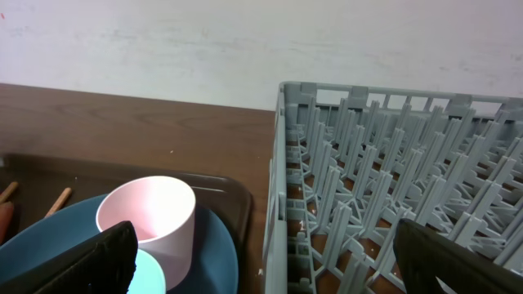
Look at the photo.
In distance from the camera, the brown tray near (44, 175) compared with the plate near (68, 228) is farther.
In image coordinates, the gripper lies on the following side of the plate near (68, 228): right.
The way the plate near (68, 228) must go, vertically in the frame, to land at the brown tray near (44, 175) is up.
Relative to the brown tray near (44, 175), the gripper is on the right.
